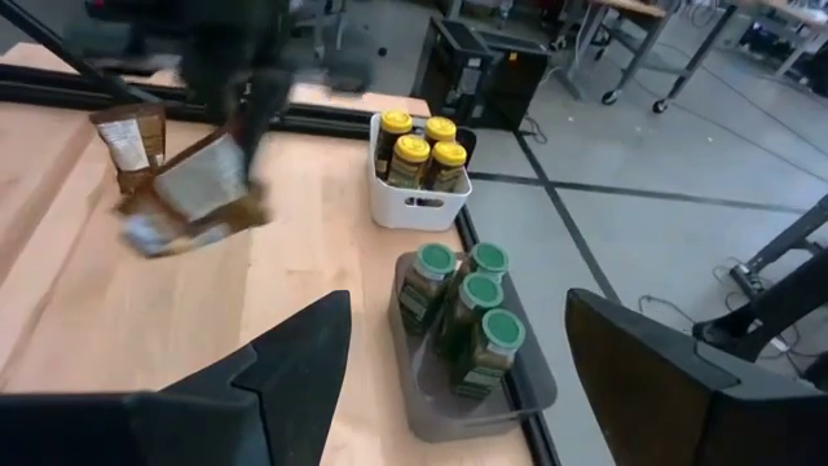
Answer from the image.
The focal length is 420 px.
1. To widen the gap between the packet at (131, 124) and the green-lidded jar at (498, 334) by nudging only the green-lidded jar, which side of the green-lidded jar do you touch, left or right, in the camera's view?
left
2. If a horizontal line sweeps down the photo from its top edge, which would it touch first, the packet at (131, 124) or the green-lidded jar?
the packet
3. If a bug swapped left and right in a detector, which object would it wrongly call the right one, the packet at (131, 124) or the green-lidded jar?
the packet
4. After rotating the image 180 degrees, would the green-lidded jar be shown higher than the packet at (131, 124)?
yes
